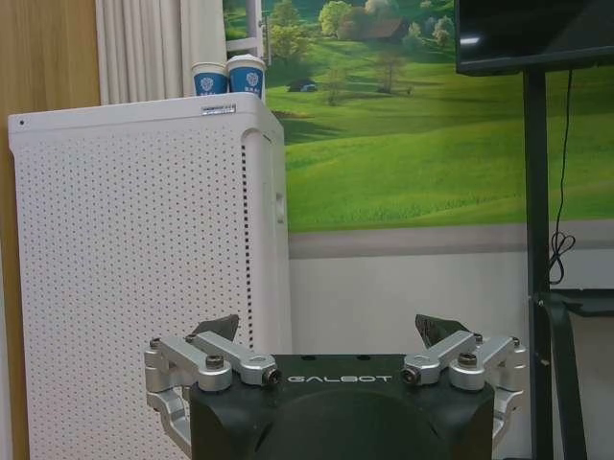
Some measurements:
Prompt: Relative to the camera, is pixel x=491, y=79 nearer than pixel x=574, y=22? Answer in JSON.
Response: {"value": false}

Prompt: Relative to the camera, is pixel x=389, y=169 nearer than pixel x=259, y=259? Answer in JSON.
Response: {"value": false}

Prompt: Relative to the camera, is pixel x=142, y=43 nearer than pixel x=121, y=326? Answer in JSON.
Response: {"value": false}

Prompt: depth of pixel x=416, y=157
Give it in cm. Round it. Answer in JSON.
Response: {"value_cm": 114}

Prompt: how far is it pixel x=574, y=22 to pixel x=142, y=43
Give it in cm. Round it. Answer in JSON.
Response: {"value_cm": 113}

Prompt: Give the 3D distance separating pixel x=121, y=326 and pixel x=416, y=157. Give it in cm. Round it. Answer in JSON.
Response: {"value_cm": 91}

